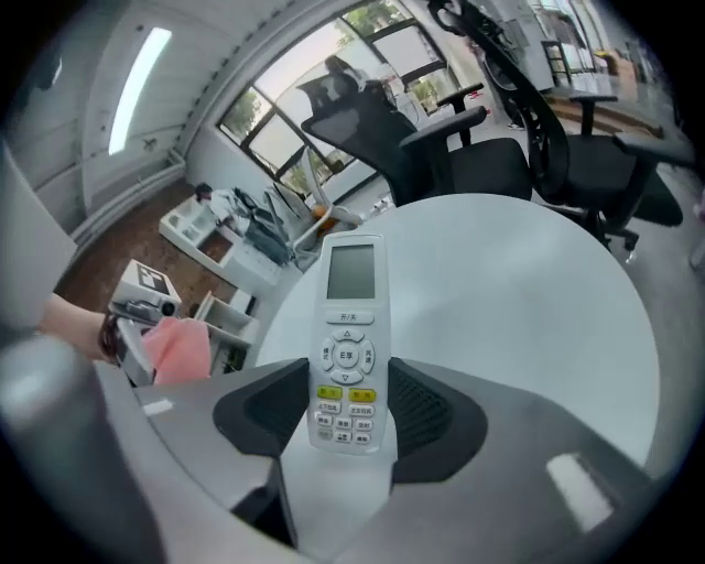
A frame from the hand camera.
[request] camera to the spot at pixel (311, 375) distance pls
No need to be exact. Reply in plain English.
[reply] Its depth is about 90 millimeters.
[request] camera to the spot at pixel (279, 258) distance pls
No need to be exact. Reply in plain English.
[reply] Its depth is about 2397 millimeters.
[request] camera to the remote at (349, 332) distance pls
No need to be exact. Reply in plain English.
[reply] Its depth is about 94 millimeters.
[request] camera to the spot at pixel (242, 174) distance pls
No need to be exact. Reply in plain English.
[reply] Its depth is about 2107 millimeters.
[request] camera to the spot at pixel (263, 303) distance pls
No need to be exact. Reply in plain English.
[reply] Its depth is about 2141 millimeters.
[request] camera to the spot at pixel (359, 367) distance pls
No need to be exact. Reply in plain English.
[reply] Its depth is about 89 millimeters.
